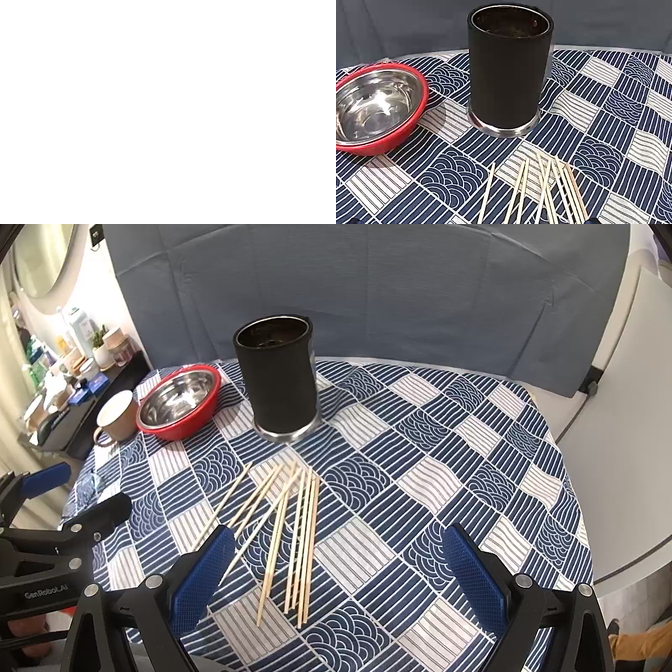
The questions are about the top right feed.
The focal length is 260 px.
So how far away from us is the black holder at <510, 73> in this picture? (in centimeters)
30.7 cm.
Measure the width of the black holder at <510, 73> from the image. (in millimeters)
102 mm.
